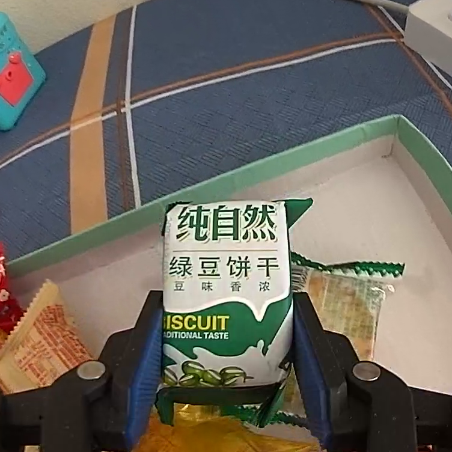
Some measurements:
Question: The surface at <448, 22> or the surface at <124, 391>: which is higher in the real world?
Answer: The surface at <124, 391>.

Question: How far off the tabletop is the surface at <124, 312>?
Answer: 0 millimeters.

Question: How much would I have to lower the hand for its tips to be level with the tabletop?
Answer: 34 millimeters.

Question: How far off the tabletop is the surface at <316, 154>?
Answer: 21 millimeters.

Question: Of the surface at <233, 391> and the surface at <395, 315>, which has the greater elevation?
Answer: The surface at <233, 391>.

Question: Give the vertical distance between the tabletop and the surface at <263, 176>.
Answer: 19 millimeters.

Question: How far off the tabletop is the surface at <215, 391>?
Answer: 50 millimeters.

